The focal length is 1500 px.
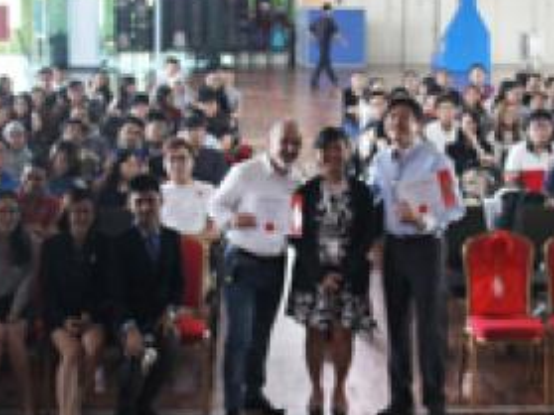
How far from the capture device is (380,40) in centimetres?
2994

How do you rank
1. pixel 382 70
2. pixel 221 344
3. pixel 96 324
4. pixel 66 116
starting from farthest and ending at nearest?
pixel 382 70
pixel 66 116
pixel 221 344
pixel 96 324

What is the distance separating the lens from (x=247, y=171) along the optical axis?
7.90 meters

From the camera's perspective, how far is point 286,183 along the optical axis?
7948 mm

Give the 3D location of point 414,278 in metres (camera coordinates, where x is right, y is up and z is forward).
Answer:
(0.72, -0.37, 7.84)

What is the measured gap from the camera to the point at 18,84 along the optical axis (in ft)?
84.8

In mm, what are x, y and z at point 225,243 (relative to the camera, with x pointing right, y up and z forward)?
(-315, -219, 9204)

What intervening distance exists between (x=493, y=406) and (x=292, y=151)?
188cm

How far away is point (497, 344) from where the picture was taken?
891 centimetres

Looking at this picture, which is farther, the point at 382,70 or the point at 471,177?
the point at 382,70

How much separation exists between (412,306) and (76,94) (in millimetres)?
6608

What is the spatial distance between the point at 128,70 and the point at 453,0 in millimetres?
6772

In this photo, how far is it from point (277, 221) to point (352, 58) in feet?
70.2

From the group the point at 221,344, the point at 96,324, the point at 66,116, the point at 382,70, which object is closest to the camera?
the point at 96,324

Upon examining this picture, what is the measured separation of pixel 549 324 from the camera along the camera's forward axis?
817 centimetres

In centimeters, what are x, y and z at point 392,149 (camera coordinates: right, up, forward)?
(61, 31, 799)

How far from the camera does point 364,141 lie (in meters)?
12.5

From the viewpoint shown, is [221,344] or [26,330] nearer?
[26,330]

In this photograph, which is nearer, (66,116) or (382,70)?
(66,116)

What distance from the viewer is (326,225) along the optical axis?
7734 millimetres

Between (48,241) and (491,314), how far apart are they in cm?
246

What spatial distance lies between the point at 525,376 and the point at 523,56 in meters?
21.6

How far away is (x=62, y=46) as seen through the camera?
1099 inches
